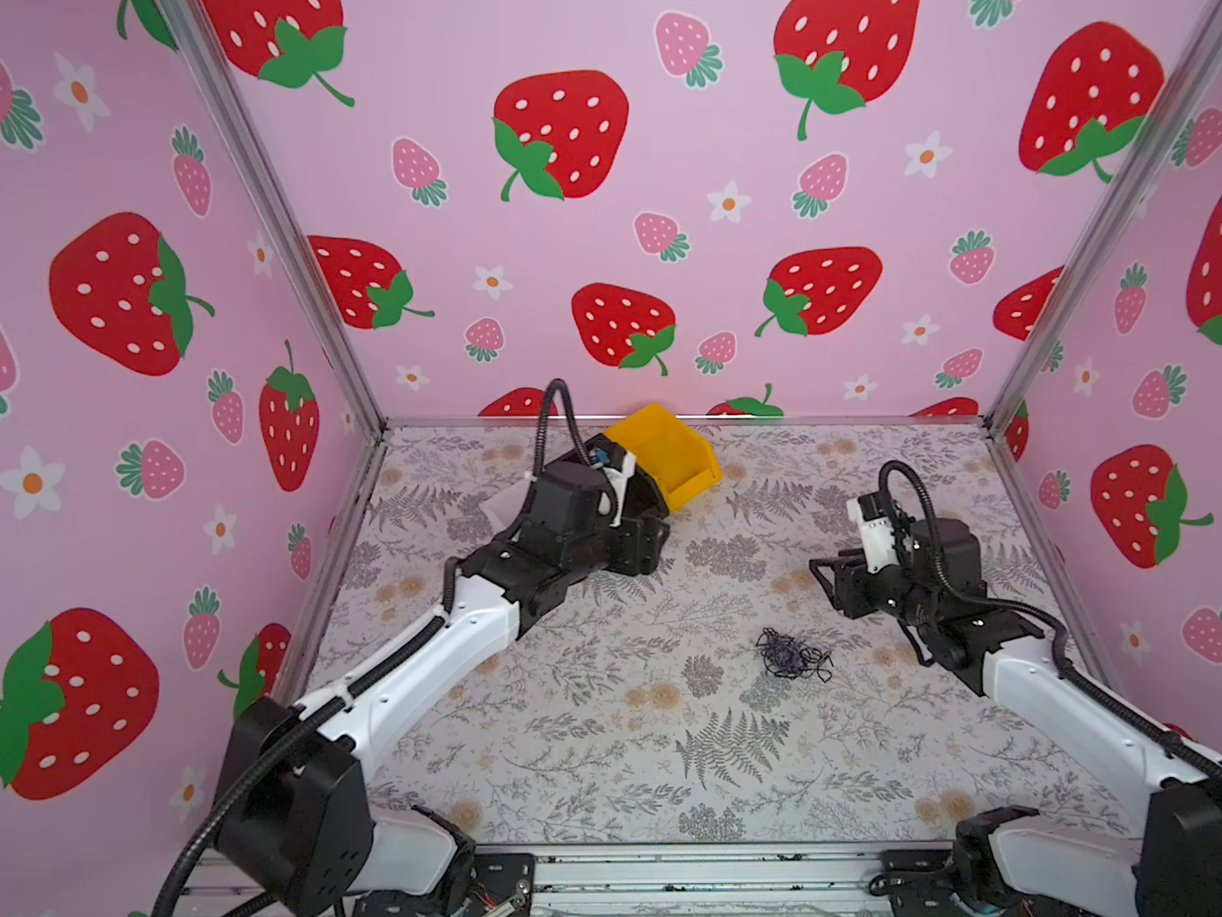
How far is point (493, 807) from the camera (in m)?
0.815
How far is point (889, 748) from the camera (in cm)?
85.8
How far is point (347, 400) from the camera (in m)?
1.187
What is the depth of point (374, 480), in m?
1.159
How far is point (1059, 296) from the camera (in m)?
1.050
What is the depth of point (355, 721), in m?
0.443
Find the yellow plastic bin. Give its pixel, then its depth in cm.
(684, 462), 110.4 cm
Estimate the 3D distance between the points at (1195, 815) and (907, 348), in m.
0.873
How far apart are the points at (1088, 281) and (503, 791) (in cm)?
112.3
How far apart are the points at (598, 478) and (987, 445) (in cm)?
87.8
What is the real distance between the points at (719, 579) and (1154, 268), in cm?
74.6
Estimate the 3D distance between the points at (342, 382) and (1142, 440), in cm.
125.8
